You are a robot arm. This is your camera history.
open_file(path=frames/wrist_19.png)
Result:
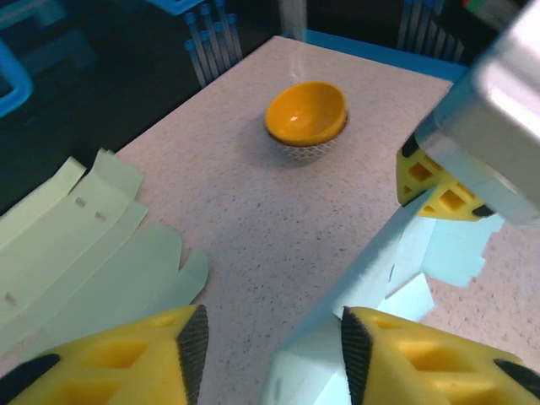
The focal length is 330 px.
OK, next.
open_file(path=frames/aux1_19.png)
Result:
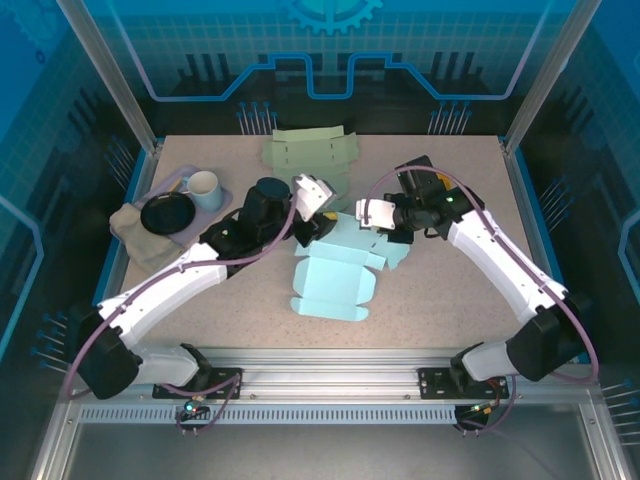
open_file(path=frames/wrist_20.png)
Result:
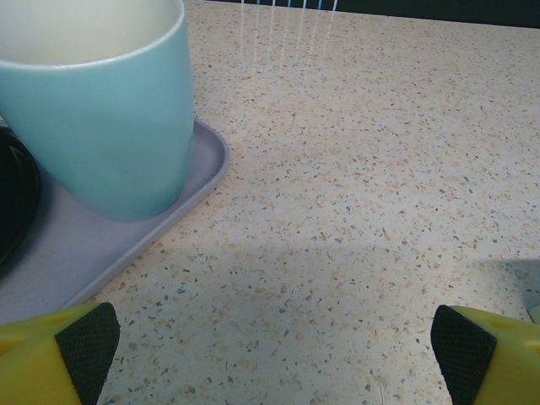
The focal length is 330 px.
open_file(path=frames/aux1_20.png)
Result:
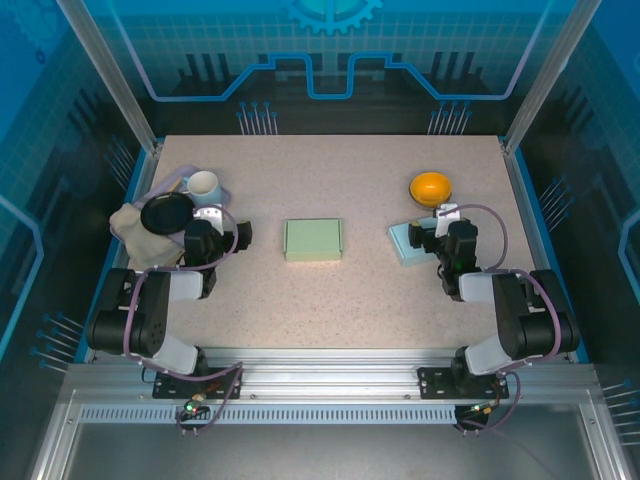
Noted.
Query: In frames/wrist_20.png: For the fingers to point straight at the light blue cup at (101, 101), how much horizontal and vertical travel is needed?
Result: Approximately 0.063 meters left and 0.052 meters up.
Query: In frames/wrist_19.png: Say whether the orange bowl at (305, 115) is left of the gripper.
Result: no
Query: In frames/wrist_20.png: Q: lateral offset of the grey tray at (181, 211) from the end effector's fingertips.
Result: That's 0.053 meters left.
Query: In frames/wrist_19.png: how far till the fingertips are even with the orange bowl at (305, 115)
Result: 0.426 meters from the fingertips.
